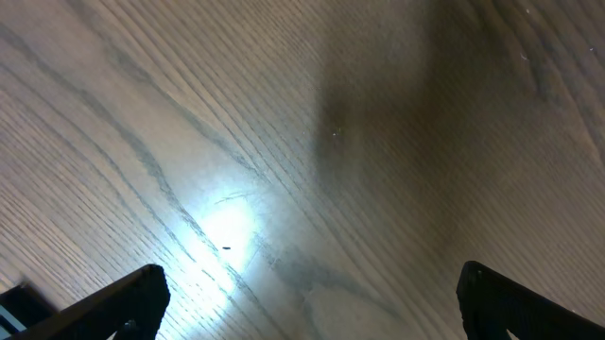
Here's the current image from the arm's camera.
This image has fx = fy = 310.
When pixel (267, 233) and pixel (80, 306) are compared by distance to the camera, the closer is pixel (80, 306).
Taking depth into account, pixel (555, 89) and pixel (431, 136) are 92 millimetres apart.
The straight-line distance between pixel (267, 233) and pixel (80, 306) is 172 millimetres.
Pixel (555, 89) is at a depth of 215 millimetres.
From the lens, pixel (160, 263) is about 243 millimetres away.
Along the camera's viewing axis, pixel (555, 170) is 222 millimetres out.
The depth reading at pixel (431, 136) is 222 millimetres.
